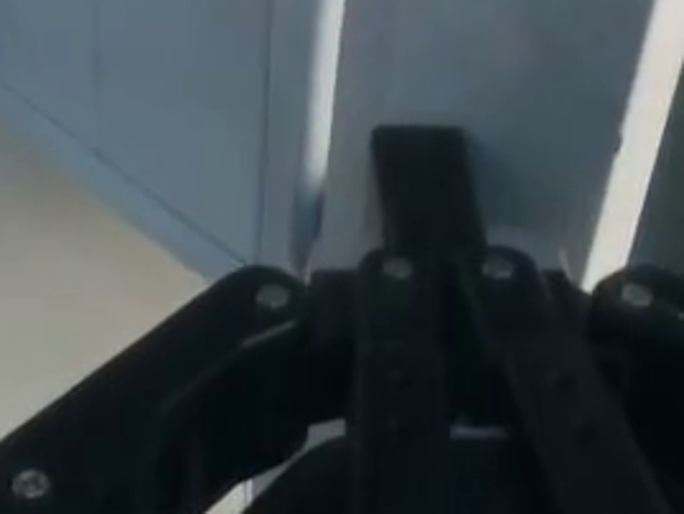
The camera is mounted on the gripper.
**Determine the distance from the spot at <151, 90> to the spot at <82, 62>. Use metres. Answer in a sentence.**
The vector from the spot at <151, 90> to the spot at <82, 62> has a length of 0.035 m.

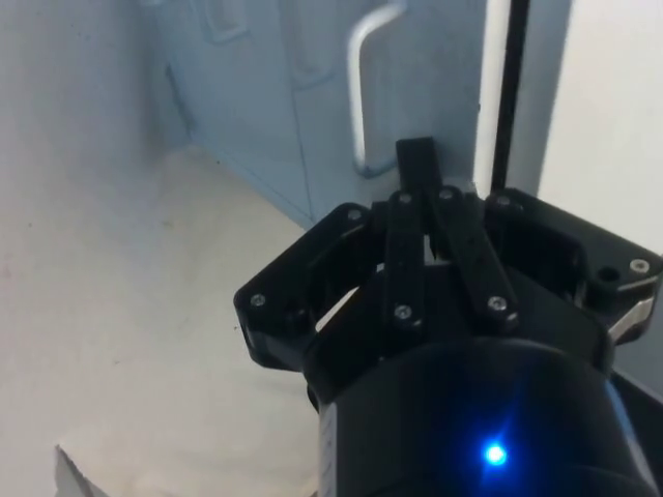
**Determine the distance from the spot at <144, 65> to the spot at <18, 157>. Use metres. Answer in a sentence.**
The vector from the spot at <144, 65> to the spot at <18, 157> has a length of 0.115 m.

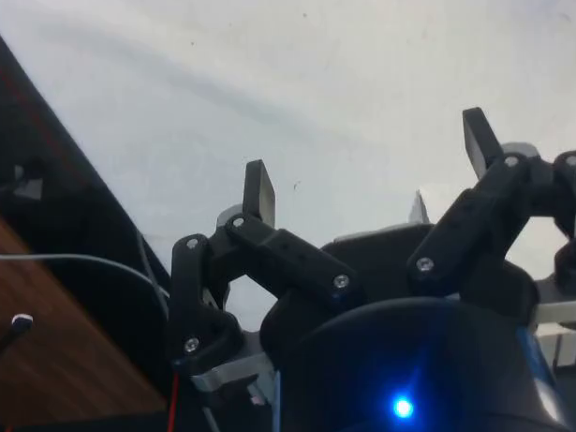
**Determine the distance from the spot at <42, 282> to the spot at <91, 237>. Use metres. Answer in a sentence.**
The vector from the spot at <42, 282> to the spot at <91, 237> has a length of 0.732 m.

